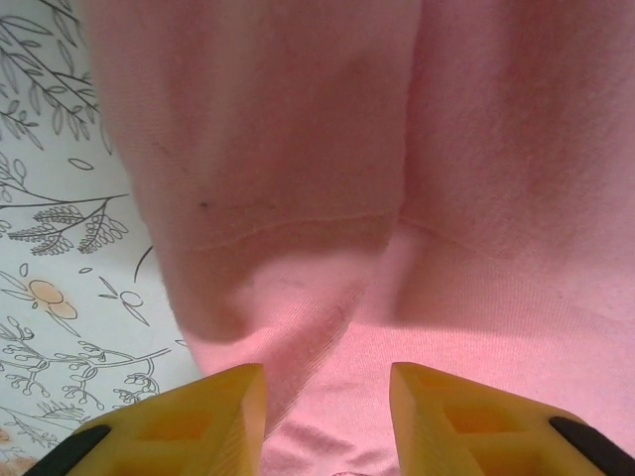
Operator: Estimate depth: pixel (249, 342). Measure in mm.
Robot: 104 millimeters
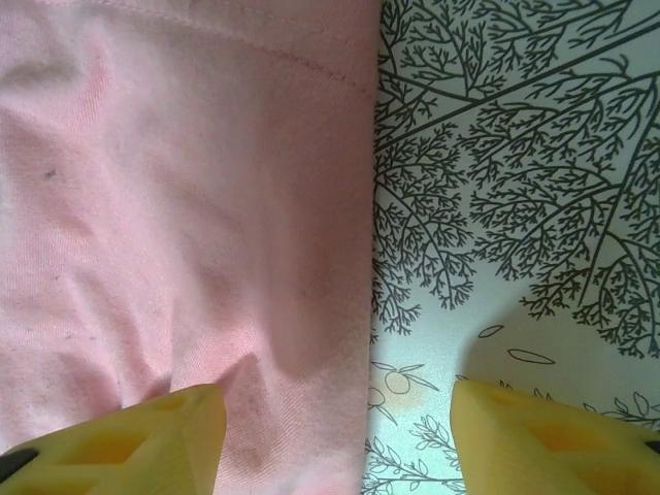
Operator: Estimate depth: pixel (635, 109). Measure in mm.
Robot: 68 millimeters
